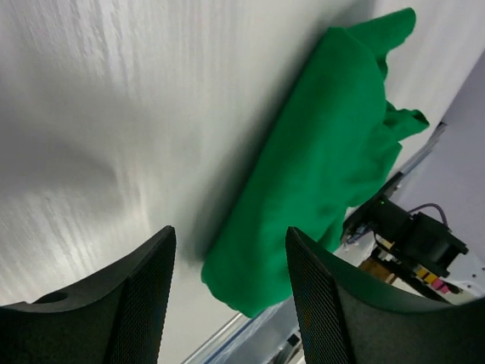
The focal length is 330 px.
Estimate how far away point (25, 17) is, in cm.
8.6
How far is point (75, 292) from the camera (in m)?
0.08
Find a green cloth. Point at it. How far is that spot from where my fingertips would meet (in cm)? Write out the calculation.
Where the fingertips would meet: at (229, 233), depth ≈ 14.9 cm
Green cloth: at (331, 150), depth ≈ 19.5 cm
Ahead = object depth - fingertip depth = 19.5 - 14.9 = 4.6 cm
Right of the fingertips ≈ 5.9 cm
Down from the fingertips ≈ -4.3 cm
Straight-line distance = √(ahead² + right² + down²) = √(4.6² + 5.9² + (-4.3)²) = 8.6 cm
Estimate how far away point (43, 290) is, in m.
0.15
